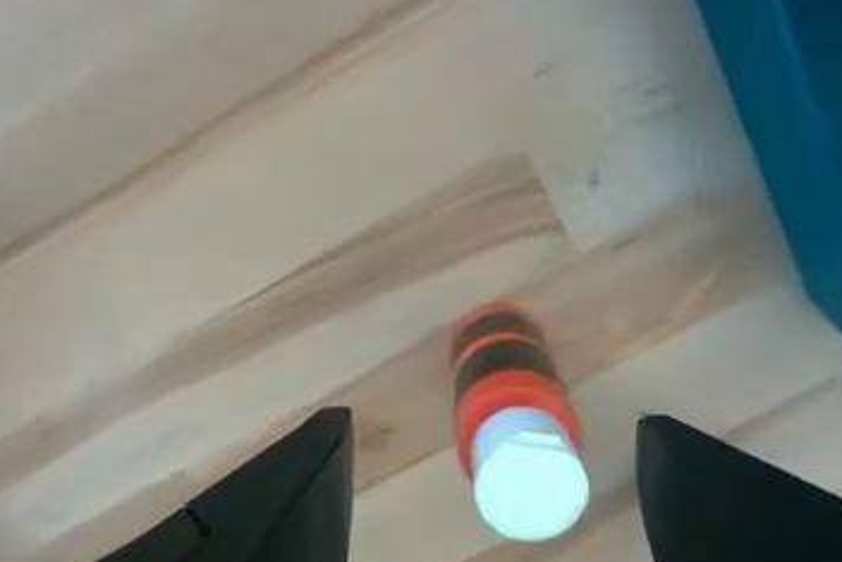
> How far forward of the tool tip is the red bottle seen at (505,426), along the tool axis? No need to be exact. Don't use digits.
Seventy-three millimetres
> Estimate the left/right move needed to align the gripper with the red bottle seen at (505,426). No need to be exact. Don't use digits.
Right by nine millimetres
